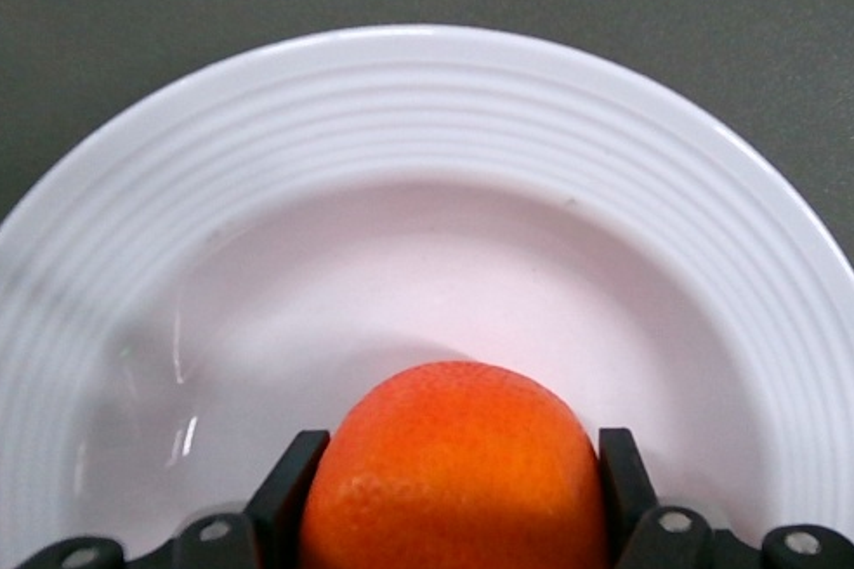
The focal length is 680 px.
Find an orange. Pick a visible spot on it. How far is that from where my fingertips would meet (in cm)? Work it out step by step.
Where the fingertips would meet: at (466, 488), depth ≈ 16.4 cm
Orange: at (455, 512), depth ≈ 11.3 cm
Ahead = object depth − fingertip depth = 11.3 − 16.4 = -5.1 cm
Right of the fingertips ≈ 0.1 cm
Down from the fingertips ≈ -1.5 cm
Straight-line distance = √(ahead² + right² + down²) = √((-5.1)² + 0.1² + (-1.5)²) = 5.3 cm
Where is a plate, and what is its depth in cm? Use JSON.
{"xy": [342, 209], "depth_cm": 14.7}
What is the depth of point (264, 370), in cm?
15.9
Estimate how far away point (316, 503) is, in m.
0.121
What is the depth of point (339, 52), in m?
0.133
